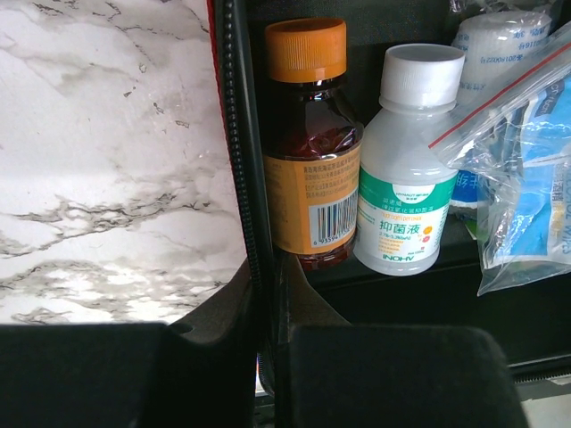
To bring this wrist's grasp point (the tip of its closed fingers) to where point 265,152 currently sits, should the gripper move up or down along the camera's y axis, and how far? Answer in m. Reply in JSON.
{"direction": "up", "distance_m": 0.043}

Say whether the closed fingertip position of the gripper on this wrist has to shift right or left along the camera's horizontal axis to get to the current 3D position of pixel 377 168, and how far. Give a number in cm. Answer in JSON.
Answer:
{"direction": "right", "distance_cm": 4.4}

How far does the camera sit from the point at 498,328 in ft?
0.62

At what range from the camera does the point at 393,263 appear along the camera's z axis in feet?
0.56

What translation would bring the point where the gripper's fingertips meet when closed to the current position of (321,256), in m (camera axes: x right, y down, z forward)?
(0.022, -0.002, 0.009)

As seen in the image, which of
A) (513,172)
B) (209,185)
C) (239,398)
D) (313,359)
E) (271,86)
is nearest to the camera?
(313,359)

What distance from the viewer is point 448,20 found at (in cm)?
14.6

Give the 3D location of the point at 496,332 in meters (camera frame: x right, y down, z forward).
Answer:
(0.113, 0.062, 0.188)

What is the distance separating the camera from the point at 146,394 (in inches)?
1.19

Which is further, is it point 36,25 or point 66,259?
point 66,259

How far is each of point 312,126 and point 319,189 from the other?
2.5 cm

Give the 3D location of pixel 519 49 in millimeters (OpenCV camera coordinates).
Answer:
(87, -64, 130)

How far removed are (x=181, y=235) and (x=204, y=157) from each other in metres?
0.05

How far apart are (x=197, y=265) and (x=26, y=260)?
0.320ft

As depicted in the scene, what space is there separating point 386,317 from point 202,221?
0.393 feet

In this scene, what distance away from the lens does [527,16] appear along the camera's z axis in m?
0.13

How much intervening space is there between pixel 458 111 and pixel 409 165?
3.0cm

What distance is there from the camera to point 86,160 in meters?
0.17

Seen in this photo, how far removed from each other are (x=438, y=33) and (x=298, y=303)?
132 millimetres

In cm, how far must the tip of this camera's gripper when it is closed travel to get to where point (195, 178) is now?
6.7

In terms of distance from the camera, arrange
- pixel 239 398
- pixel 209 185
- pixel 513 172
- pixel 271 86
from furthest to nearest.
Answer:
1. pixel 209 185
2. pixel 513 172
3. pixel 271 86
4. pixel 239 398

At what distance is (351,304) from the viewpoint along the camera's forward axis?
8.16 inches

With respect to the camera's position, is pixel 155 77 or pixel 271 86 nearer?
pixel 271 86

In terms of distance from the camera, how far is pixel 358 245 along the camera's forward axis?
177 mm

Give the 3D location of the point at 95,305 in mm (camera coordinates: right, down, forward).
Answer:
(-130, 58, 232)

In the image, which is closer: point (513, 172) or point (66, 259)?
point (513, 172)

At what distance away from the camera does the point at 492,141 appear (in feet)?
0.46
